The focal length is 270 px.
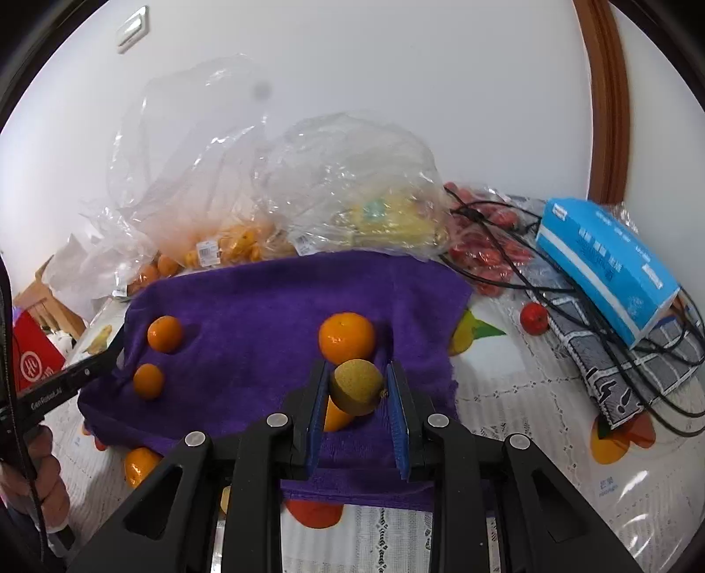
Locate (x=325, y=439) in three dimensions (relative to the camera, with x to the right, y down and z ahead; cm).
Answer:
(-2.0, 8.8, 15.5)

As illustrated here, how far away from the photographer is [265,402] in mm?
181

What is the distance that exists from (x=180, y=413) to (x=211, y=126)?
1.358 ft

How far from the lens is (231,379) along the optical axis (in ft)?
0.663

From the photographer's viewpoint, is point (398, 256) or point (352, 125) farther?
point (398, 256)

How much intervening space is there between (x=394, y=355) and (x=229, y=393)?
133mm

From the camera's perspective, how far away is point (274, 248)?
0.300m

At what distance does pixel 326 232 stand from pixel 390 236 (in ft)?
0.226

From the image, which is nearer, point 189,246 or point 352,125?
point 352,125

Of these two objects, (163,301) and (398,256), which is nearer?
(398,256)

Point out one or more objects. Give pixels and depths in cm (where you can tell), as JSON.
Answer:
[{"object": "small red fruit", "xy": [534, 319], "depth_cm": 18.8}, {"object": "large orange", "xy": [346, 336], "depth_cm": 18.6}, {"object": "towel", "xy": [264, 308], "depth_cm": 26.8}, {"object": "yellow-green round fruit", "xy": [358, 386], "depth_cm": 10.8}, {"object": "blue tissue box", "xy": [608, 264]}]

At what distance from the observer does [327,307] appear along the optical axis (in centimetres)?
25.3

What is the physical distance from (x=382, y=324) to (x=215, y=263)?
26.3 centimetres

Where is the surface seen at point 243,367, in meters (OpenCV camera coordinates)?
(-0.097, 0.057, 0.211)

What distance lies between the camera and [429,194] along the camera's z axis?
20.2 centimetres

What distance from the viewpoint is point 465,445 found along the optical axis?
6.3 centimetres

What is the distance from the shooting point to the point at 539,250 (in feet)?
0.769

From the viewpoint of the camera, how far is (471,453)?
2.36 inches
